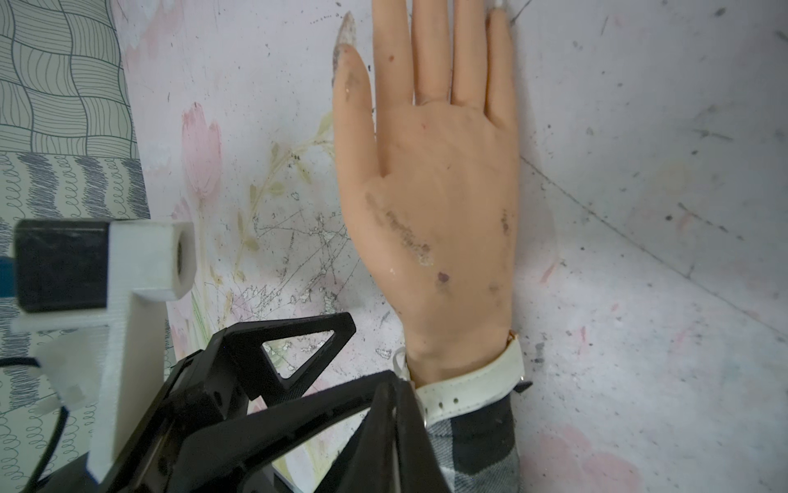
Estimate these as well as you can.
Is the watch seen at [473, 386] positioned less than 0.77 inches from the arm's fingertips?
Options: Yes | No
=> No
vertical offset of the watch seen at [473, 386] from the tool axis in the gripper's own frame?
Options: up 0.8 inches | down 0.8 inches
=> down 0.8 inches
